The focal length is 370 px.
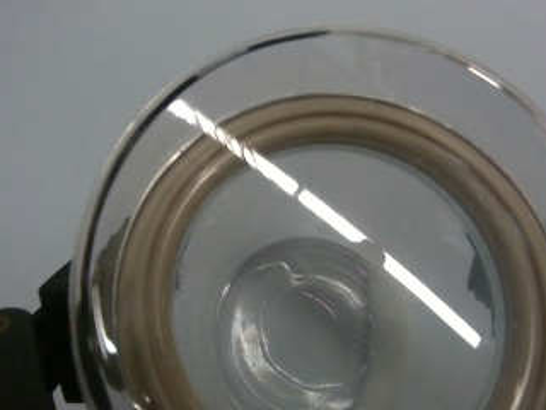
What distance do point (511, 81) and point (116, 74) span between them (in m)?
0.221

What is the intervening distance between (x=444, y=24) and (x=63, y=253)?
0.802 ft

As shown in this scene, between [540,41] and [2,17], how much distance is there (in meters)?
0.324

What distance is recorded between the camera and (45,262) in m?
0.165

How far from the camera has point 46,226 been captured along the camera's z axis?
17.2 cm

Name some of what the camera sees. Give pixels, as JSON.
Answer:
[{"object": "glass lid", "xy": [357, 231]}]

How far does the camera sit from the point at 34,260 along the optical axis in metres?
0.165

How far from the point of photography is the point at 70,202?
0.177 m

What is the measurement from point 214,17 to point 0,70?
0.122 m

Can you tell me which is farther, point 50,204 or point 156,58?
point 156,58

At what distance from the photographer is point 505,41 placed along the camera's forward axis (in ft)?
0.708

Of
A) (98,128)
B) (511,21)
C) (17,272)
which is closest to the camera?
(17,272)

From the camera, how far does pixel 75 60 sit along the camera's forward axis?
213 millimetres

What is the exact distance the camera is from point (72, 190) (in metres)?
0.179

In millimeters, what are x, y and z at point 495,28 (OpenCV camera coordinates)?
(138, -109, 221)

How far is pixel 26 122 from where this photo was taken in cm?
19.6

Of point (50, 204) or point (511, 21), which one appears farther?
point (511, 21)

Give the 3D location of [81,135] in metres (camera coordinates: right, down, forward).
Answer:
(-0.097, -0.035, 0.192)
